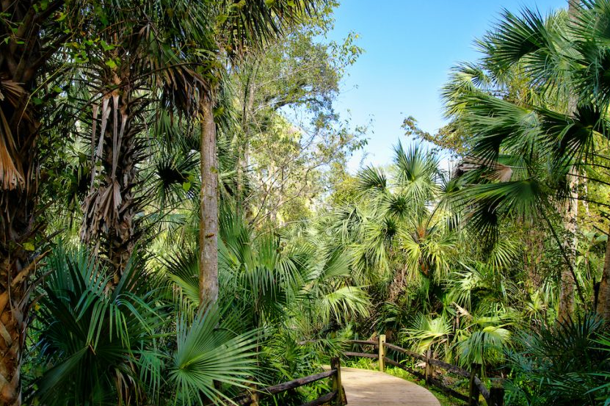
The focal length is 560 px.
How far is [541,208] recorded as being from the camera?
800cm

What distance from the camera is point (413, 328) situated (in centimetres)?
1497

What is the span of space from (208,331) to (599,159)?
10293 mm

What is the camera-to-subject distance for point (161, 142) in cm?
908

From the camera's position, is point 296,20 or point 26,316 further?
point 296,20

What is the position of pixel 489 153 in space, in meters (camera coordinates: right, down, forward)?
(2.84, -0.75, 8.67)

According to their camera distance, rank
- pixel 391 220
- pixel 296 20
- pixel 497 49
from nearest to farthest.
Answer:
pixel 296 20
pixel 497 49
pixel 391 220

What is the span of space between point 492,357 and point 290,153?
8.03 m

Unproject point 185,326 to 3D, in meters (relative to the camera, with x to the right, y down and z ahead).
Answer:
(-1.19, 1.23, 5.47)

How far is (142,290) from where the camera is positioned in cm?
482

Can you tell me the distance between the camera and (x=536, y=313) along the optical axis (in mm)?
11670

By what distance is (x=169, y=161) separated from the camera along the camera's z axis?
8.46 meters

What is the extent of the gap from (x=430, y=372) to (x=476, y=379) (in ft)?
12.5

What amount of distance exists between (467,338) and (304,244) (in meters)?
5.33

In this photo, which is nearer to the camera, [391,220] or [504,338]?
[504,338]

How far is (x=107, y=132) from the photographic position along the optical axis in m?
7.17

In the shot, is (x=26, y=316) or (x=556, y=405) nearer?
(x=26, y=316)

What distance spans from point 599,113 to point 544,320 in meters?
6.04

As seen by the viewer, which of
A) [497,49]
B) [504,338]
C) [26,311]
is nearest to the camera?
[26,311]

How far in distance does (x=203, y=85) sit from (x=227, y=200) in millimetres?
4172

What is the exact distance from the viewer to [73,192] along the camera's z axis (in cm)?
660

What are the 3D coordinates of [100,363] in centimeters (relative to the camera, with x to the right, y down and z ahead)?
(-157, 124, 419)

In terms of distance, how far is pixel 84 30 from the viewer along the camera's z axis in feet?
16.3
